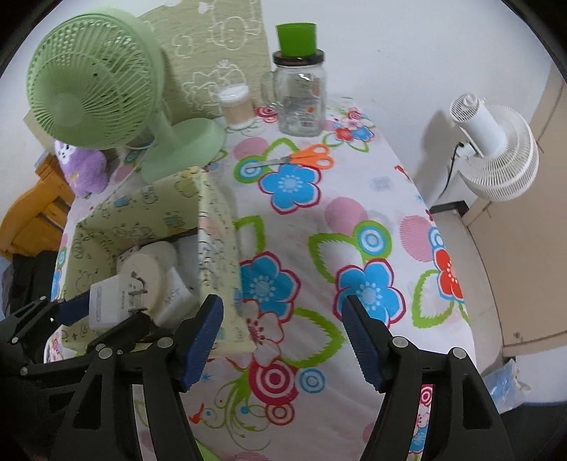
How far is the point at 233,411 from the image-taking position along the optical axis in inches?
6.78

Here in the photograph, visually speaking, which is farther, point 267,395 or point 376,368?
point 267,395

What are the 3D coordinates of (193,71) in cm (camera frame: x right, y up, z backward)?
(-16.5, 31.9, -28.9)

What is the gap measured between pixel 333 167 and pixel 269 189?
0.097 metres

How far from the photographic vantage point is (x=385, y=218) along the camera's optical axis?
0.248 meters

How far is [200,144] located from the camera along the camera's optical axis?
12.71 inches

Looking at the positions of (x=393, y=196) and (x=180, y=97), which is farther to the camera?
(x=180, y=97)

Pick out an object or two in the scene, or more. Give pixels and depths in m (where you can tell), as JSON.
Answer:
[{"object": "adapter", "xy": [113, 298], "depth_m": 0.114}, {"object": "box", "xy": [216, 248], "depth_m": 0.163}, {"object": "white fan", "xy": [496, 153]}]

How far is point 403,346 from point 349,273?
0.520ft

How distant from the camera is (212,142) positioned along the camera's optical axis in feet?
1.081

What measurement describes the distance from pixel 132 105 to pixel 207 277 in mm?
205

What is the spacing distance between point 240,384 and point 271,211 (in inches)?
7.98

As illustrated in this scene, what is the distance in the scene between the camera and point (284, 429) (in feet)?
0.524

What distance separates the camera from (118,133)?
18.6 centimetres

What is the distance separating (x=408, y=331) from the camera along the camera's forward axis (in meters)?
0.188

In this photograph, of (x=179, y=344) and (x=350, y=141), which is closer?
(x=179, y=344)

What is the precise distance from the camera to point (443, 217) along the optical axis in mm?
1019

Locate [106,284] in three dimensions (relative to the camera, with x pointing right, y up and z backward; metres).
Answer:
(-0.130, -0.031, -0.121)
